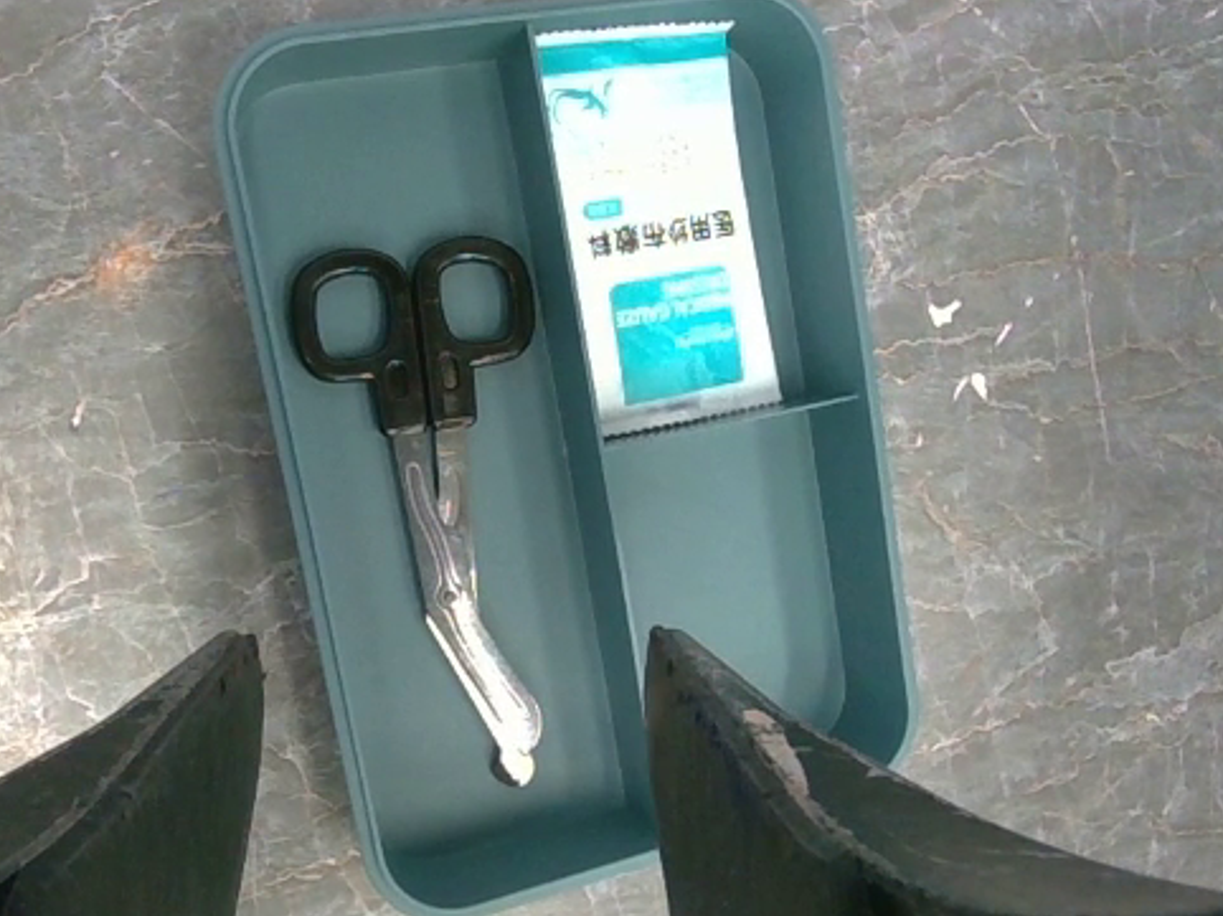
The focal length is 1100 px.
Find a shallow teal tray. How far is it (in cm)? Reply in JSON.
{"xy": [711, 529], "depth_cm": 31.0}
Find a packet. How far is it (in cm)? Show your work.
Pixel: (638, 82)
Endpoints: (631, 27), (685, 419)
Span in pixels = √((685 − 631)² + (419 − 27)²) = 396 px
Real span ≈ 10.1 cm
Distance = focal length × real span / span in pixels = 1100 × 10.1 / 396 = 28.1 cm
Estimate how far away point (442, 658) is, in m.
0.293
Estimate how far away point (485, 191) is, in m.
0.285
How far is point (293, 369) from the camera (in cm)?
27.6
